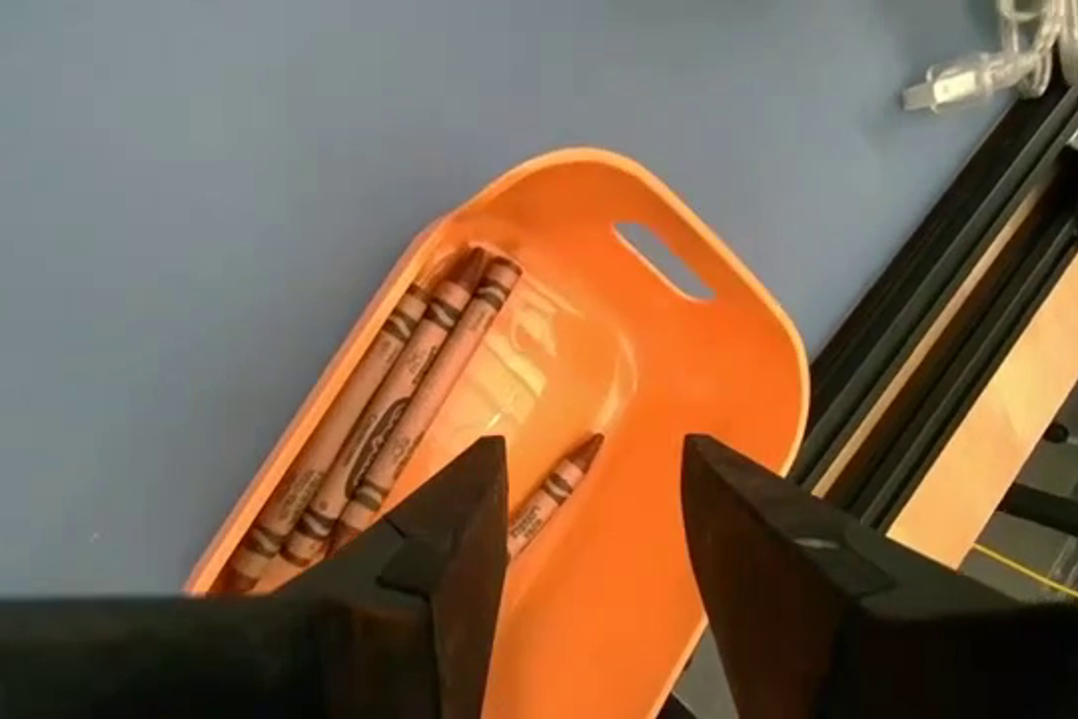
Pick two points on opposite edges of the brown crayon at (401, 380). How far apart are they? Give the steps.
True size ≈ 9.1 cm
Opposite edges: (293, 562), (480, 249)
Size in the image = √((480 − 293)² + (562 − 249)²) = 365 px
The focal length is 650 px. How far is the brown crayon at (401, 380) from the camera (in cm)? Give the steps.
Distance from the camera = focal length × true size ÷ size in the image = 650 × 9.1 ÷ 365 = 16.2 cm
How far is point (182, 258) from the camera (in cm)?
14.3
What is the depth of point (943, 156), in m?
0.271
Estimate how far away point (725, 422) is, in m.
0.176
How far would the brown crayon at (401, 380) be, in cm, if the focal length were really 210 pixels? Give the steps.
Distance from the camera = focal length × true size ÷ size in the image = 210 × 9.1 ÷ 365 = 5.2 cm
